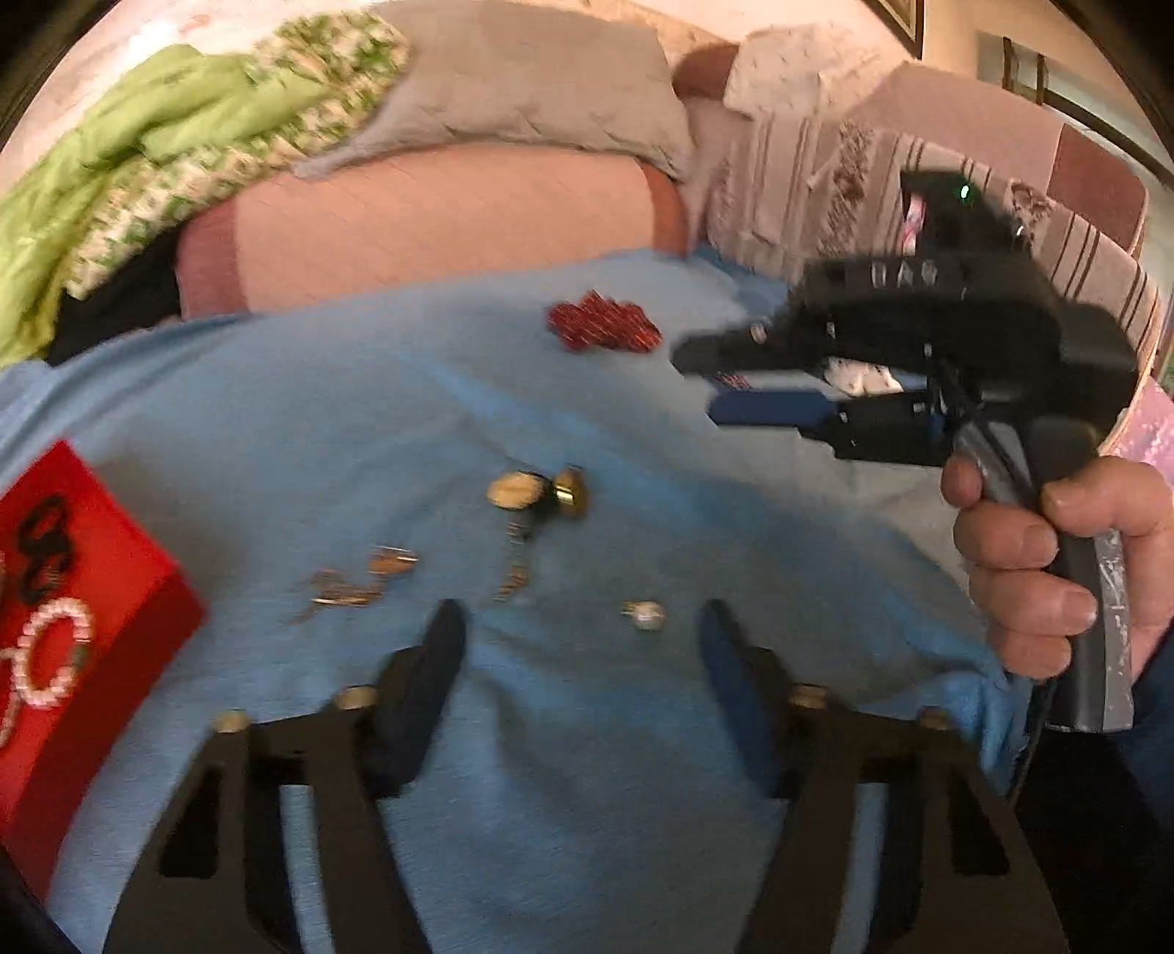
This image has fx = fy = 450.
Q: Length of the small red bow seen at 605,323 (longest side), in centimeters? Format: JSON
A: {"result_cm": 9.0}
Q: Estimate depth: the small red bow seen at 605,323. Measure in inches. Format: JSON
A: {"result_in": 14.0}
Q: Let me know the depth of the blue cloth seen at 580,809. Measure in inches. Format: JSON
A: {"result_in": 4.6}
